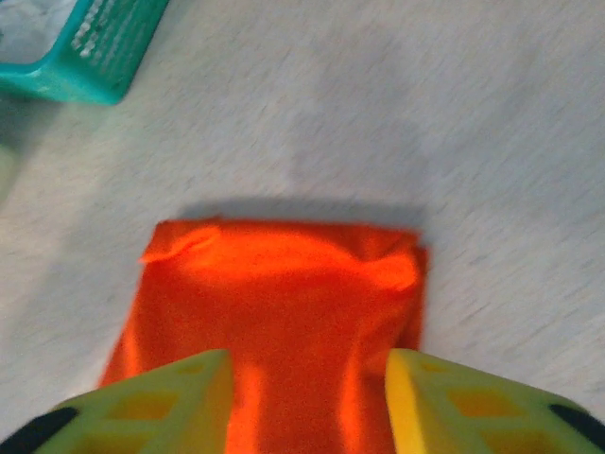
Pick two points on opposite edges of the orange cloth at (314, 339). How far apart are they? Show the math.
Real size ≈ 22.8 cm
Edges: (123, 331), (418, 344)
Apparent size = √((418 − 123)² + (344 − 331)²) = 295 px
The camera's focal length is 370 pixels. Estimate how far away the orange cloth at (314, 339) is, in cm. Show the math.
Distance from the camera = focal length × real size / apparent size = 370 × 22.8 / 295 = 28.6 cm
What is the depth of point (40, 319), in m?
0.388
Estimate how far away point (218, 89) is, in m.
0.403
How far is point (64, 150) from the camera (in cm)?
45.9
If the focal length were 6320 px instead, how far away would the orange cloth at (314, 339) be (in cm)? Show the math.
Distance from the camera = focal length × real size / apparent size = 6320 × 22.8 / 295 = 488.5 cm
